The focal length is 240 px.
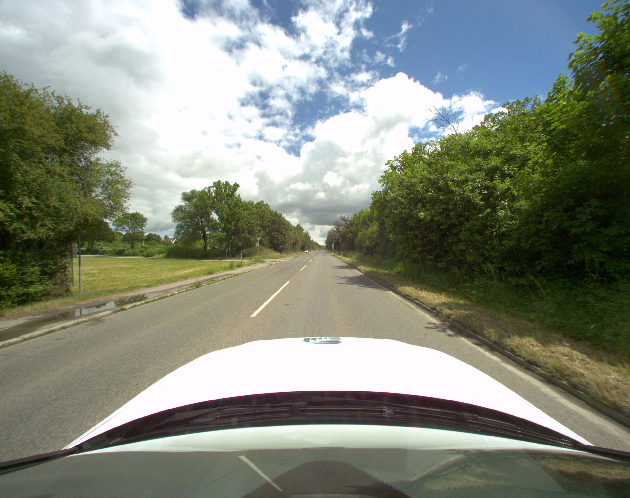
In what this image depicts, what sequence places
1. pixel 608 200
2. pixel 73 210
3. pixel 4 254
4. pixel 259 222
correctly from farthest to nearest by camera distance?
1. pixel 259 222
2. pixel 73 210
3. pixel 4 254
4. pixel 608 200

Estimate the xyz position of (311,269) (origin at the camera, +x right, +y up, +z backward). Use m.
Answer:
(-0.58, -1.64, -18.28)

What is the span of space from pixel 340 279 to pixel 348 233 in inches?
1615

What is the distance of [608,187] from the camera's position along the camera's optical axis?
5.55m

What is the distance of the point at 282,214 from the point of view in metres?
55.7

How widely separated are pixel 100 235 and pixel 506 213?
50.9 feet

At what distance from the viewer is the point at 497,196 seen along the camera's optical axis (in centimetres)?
780

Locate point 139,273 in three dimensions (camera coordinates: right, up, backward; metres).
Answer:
(-16.91, -2.43, -22.09)

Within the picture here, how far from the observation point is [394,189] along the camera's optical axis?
11.7m

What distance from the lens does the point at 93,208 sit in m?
8.57

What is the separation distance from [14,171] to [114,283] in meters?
10.4

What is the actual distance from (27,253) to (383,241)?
23171 mm

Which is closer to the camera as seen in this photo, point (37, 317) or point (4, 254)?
point (37, 317)

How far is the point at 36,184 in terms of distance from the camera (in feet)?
24.4

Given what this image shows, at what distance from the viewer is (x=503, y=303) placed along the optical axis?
6012mm

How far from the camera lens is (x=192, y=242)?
49.7 metres

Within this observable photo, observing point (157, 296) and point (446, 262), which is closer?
point (157, 296)

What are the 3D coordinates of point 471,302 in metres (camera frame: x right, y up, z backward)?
(4.09, -1.47, -6.36)

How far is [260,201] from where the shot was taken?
181ft

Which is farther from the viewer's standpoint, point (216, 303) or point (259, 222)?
point (259, 222)

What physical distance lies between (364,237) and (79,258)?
1071 inches

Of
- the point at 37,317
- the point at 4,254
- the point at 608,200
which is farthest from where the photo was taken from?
the point at 4,254

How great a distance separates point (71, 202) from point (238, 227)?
129ft
